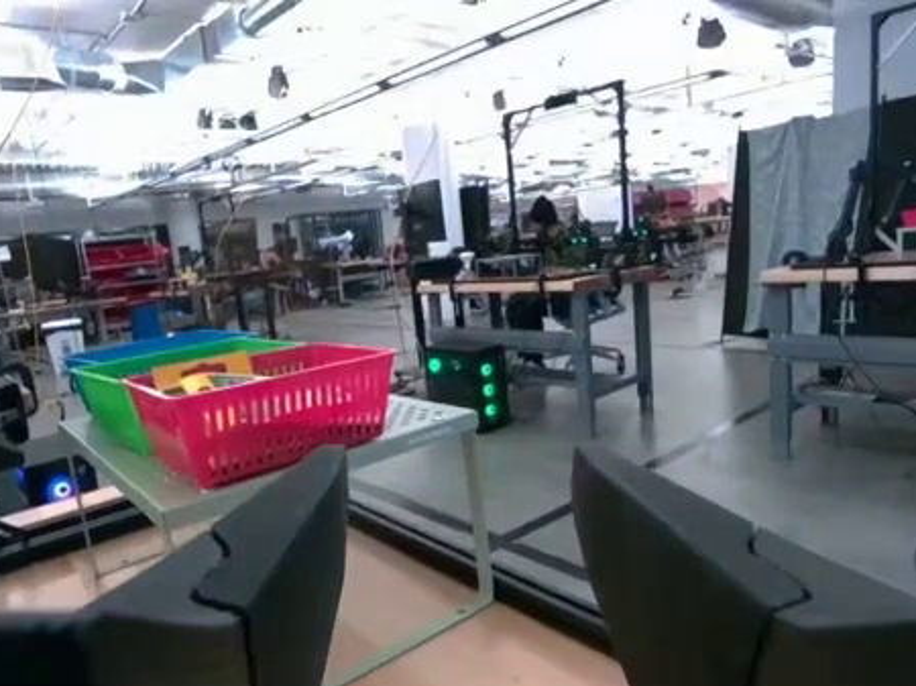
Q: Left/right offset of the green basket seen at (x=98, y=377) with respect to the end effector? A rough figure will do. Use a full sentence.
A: Centering the tool tip on the green basket seen at (x=98, y=377) calls for a sideways translation of 236 mm to the left.
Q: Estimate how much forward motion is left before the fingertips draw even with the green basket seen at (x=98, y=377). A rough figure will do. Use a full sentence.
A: The green basket seen at (x=98, y=377) lies ahead of the gripper tips, along the gripper axis, by 350 mm.
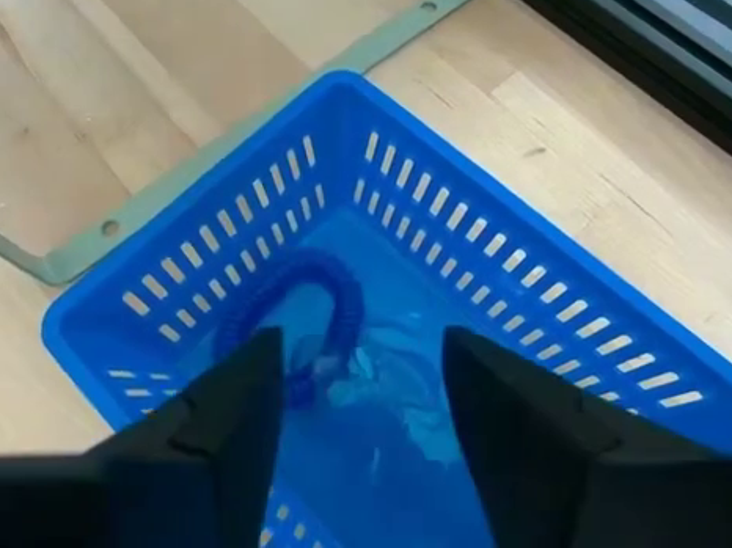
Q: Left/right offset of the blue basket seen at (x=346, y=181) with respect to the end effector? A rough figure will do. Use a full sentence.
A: Centering the tool tip on the blue basket seen at (x=346, y=181) calls for a sideways translation of 2 mm to the left.
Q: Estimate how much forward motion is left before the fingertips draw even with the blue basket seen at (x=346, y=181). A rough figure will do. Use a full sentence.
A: The blue basket seen at (x=346, y=181) lies ahead of the gripper tips, along the gripper axis, by 87 mm.
